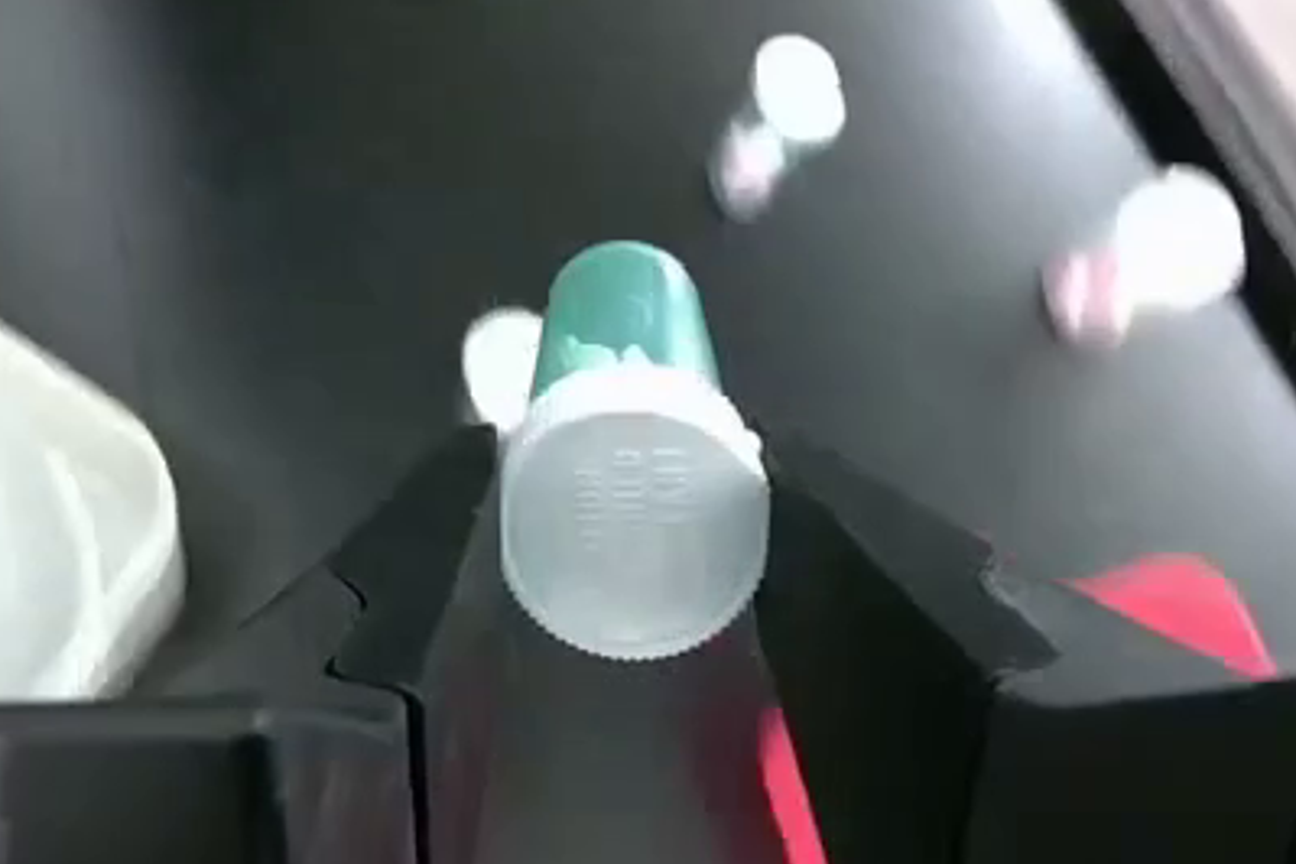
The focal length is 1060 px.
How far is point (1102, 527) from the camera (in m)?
0.34
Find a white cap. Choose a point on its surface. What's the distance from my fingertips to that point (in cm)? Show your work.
Where the fingertips would meet: pixel (644, 474), depth ≈ 10.9 cm
White cap: pixel (631, 472), depth ≈ 9.5 cm
Forward = object depth − fingertip depth = 9.5 − 10.9 = -1.4 cm
Right of the fingertips ≈ -0.2 cm
Down from the fingertips ≈ -0.2 cm
Total distance = √(forward² + right² + down²) = √((-1.4)² + (-0.2)² + (-0.2)²) = 1.4 cm
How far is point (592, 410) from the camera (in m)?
0.10
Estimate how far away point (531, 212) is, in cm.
35.8
